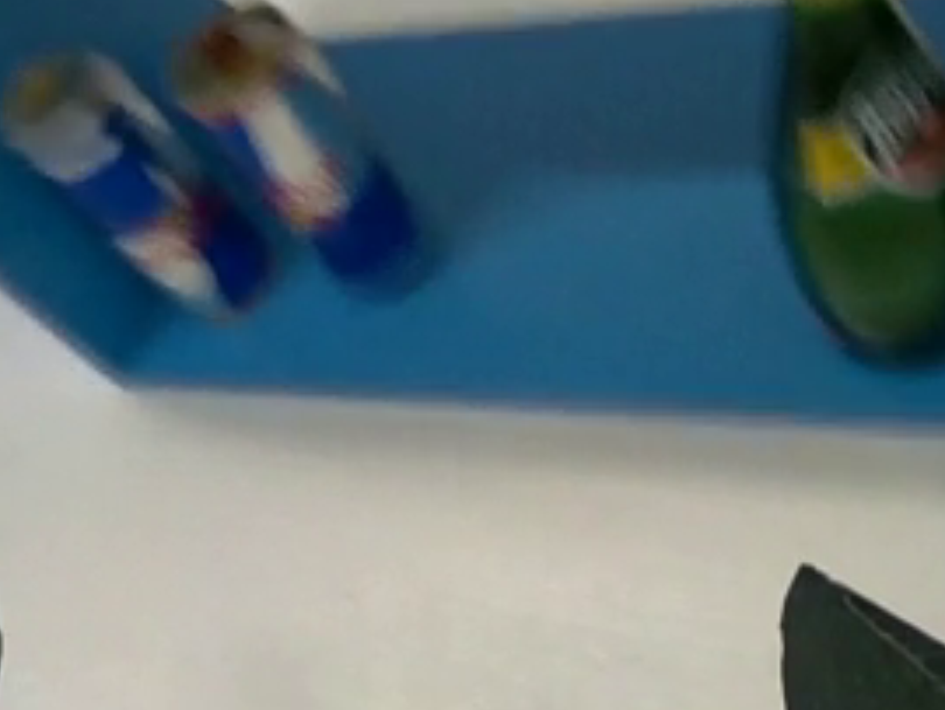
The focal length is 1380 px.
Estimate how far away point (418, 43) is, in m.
0.67
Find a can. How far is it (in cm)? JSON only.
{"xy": [78, 124], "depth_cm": 53.0}
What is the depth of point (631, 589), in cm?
50.0
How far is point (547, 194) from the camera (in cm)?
59.2
